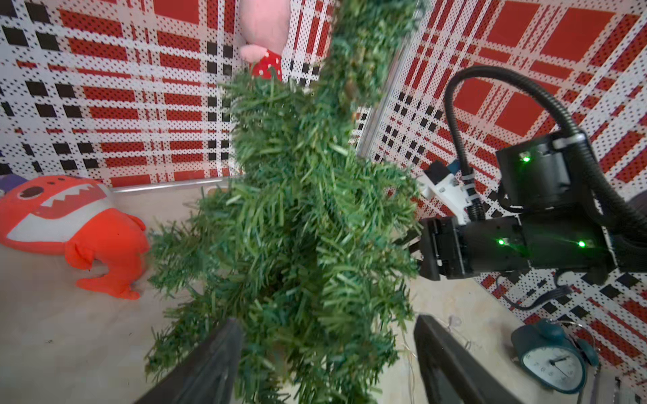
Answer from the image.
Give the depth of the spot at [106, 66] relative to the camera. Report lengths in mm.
390 mm
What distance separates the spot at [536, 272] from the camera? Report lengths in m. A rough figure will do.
0.52 m
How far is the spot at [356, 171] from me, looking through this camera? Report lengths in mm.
143 mm
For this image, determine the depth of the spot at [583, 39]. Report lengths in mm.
413 mm
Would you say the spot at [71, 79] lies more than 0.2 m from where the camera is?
yes
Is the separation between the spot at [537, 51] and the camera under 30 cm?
no
